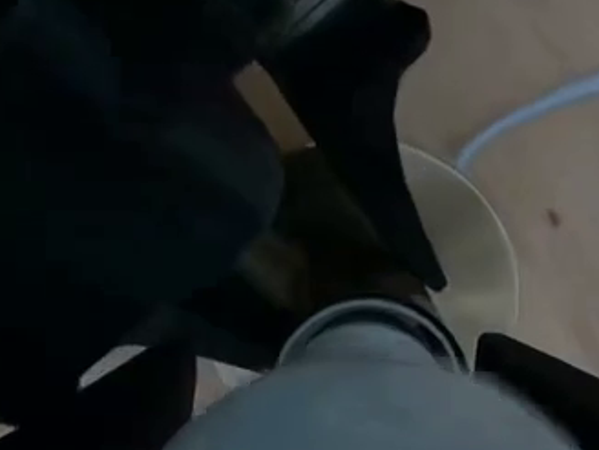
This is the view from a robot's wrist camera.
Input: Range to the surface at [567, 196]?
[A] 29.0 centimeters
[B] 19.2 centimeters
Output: B
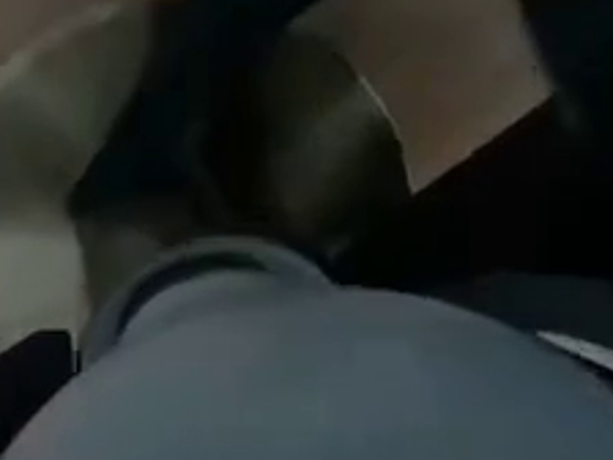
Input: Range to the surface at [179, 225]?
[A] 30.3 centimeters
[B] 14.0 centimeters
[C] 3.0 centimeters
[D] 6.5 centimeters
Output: B
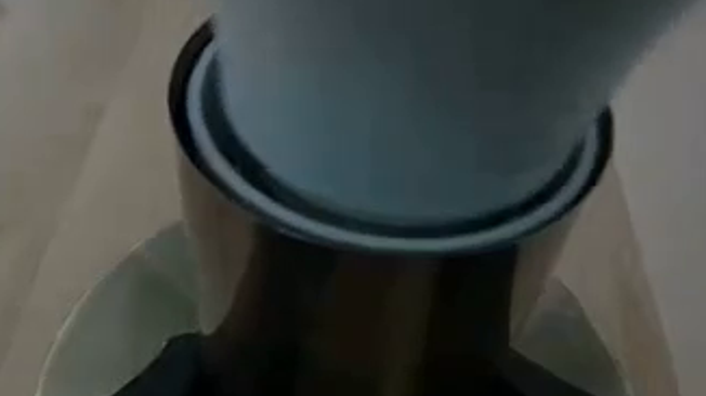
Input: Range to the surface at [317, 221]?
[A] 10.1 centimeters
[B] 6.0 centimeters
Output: B
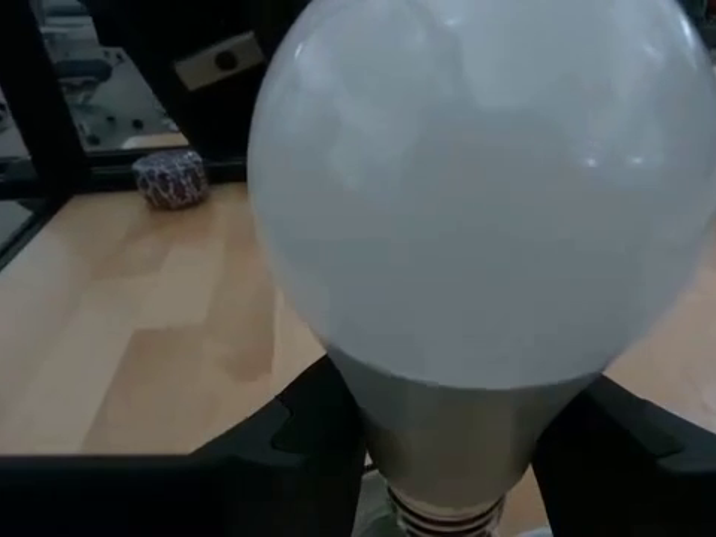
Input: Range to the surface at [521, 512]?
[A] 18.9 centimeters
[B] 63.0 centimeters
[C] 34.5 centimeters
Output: A
